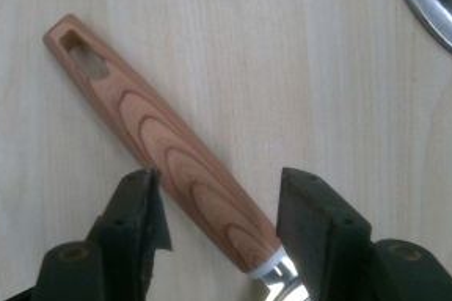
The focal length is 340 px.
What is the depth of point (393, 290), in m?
0.056
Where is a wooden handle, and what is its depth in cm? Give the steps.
Pixel: (153, 130)
Endpoints: (56, 26), (267, 258)
Span in pixels = √((267 - 56)² + (258 - 26)²) = 314 px
True span ≈ 12.2 cm
Distance from the camera = focal length · true span / span in pixels = 340 · 12.2 / 314 = 13.2 cm
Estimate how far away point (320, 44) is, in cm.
14.1
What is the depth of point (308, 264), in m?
0.081
